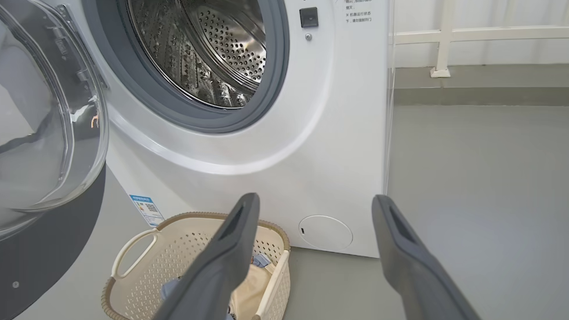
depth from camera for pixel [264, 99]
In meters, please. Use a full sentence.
The z-distance from the camera to pixel [264, 99] is 0.423m.

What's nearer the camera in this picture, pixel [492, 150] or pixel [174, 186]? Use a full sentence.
In this photo, of pixel [492, 150] and pixel [174, 186], the one closer to the camera is pixel [174, 186].

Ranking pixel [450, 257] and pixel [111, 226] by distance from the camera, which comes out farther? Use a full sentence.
Checking pixel [450, 257] against pixel [111, 226], the farther from the camera turns out to be pixel [111, 226].

